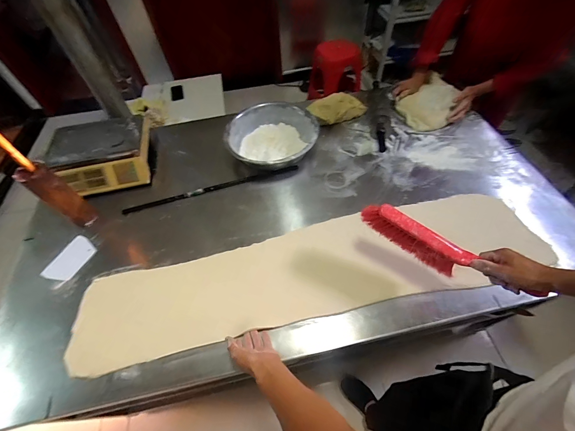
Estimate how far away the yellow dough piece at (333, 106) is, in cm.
117.6
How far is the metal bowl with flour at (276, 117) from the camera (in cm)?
107.3
